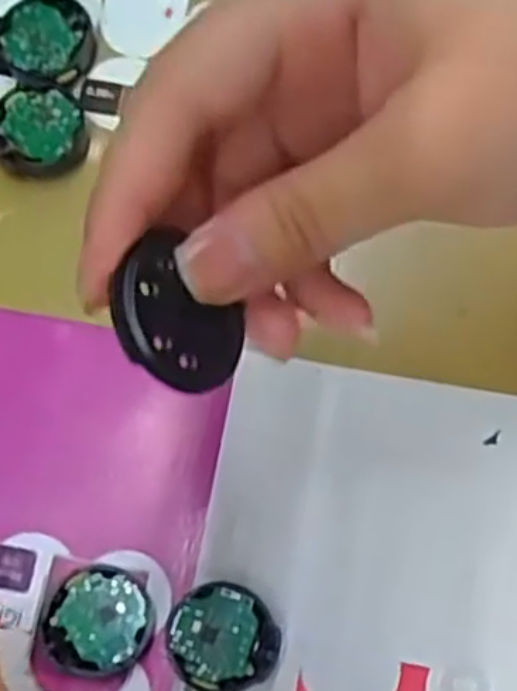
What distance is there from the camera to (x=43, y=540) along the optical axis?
0.256 m

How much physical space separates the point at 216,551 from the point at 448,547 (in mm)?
68

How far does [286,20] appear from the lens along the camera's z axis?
14.8cm

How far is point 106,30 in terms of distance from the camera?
30.7 cm

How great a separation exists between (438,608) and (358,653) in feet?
0.087

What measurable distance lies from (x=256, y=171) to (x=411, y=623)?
0.138 meters

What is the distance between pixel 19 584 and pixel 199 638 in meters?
0.057

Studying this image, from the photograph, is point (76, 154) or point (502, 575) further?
point (76, 154)

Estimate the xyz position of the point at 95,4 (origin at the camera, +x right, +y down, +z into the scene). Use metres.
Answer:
(-0.055, -0.115, 0.309)

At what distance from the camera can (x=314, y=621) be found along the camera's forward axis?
0.246 m

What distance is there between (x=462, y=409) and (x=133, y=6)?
0.177 metres

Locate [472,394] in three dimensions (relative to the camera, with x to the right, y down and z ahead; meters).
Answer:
(0.065, 0.015, 0.264)

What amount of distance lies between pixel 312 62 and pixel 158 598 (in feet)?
0.523

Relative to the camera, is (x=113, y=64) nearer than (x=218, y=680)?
No

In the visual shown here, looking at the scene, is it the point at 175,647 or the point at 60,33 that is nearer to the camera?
the point at 175,647

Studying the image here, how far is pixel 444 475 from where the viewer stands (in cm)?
25.7

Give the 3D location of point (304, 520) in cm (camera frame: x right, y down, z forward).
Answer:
(1.4, 5.1, 25.4)

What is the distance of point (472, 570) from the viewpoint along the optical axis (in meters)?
0.249

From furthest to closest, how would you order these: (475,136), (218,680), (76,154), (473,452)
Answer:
(76,154) > (473,452) > (218,680) > (475,136)

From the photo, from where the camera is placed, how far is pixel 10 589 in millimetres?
252

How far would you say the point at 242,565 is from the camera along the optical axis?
249 mm

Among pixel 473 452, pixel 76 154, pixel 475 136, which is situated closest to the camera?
pixel 475 136

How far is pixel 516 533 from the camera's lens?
9.90 inches
